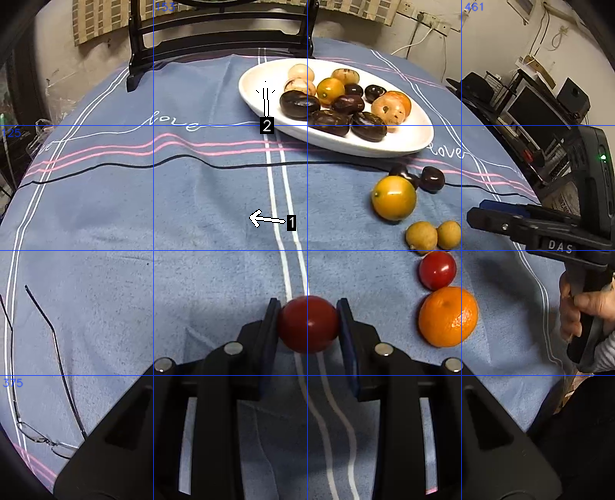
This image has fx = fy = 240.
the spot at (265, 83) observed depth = 0.266 metres.
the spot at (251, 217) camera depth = 0.177 metres.
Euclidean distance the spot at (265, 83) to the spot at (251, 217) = 0.219 metres.
